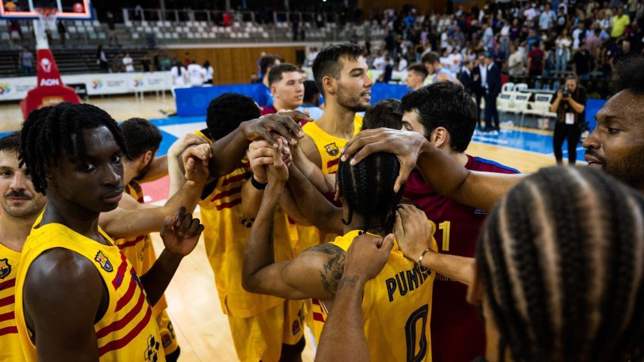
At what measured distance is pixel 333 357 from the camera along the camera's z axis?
133cm

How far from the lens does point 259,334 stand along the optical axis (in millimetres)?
2939

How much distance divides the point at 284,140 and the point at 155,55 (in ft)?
76.8

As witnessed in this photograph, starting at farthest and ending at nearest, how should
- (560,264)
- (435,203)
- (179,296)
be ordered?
(179,296)
(435,203)
(560,264)

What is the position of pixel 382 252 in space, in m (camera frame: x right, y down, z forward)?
(0.21, 0.25, 1.49)

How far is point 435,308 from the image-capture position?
2256 mm

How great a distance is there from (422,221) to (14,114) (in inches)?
753

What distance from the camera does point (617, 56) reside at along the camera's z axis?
1199 centimetres

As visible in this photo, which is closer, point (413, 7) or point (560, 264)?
point (560, 264)

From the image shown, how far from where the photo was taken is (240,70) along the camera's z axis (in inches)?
1079

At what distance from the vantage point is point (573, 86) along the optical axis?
774 centimetres

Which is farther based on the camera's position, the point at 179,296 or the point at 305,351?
the point at 179,296

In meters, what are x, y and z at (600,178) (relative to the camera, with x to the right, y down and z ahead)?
(0.49, 0.00, 0.75)

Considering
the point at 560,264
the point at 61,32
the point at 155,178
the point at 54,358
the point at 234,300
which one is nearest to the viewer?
the point at 560,264

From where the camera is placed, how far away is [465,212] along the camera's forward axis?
216 cm

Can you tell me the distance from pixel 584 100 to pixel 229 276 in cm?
760

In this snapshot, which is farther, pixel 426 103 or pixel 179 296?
pixel 179 296

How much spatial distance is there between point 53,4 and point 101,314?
41.2 ft

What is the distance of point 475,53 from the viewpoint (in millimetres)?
14102

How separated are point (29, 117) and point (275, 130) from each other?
0.99 meters

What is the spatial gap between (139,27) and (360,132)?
2713 centimetres

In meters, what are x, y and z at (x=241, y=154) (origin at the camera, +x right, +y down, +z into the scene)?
(-0.41, -0.14, 2.17)

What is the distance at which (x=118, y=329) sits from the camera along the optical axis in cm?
155
